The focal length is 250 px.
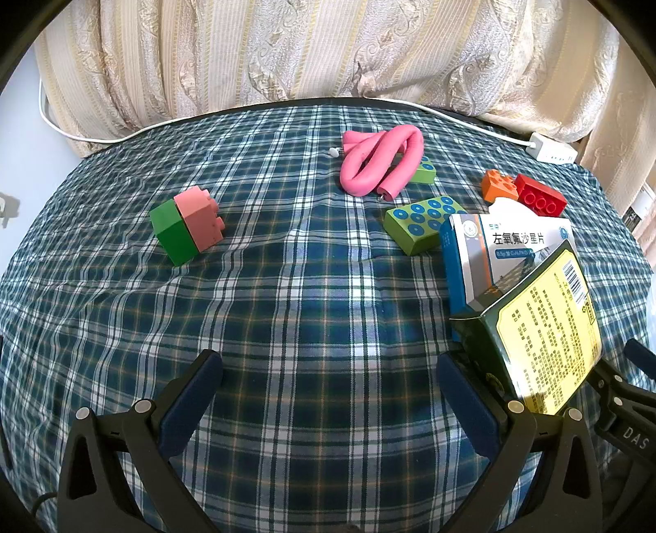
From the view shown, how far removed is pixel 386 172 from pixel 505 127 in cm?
35.7

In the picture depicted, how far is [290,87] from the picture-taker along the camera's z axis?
332 millimetres

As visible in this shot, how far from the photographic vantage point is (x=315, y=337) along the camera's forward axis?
0.390ft

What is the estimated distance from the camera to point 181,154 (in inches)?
9.63

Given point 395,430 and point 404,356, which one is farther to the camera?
point 404,356

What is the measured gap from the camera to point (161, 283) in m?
0.136

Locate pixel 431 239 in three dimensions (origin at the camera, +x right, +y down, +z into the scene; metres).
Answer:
(0.062, -0.023, 0.144)

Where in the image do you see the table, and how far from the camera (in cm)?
(286, 308), 12.8 cm

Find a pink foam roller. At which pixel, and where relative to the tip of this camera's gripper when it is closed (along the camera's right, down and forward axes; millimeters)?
(379, 162), offset (37, -120, 41)

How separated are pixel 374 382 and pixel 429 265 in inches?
3.09

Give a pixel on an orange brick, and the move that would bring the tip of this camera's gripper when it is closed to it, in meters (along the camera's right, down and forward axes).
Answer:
[497, 184], offset (0.152, -0.118, 0.047)

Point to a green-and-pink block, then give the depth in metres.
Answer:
(187, 223), 0.131 metres

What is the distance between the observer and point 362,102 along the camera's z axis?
336 mm

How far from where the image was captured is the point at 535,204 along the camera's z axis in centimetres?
18.0

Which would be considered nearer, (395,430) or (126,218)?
(395,430)

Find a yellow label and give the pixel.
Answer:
(545, 332)

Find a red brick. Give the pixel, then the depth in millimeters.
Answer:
(538, 197), 172 millimeters

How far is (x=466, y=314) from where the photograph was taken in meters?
0.090

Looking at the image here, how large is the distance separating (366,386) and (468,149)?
31.1cm

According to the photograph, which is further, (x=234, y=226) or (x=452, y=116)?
(x=452, y=116)

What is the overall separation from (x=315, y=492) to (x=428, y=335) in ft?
0.303

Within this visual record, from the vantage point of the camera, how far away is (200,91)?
308mm

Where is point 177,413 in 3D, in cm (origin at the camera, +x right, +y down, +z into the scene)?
(-4.9, 4.4, 6.3)
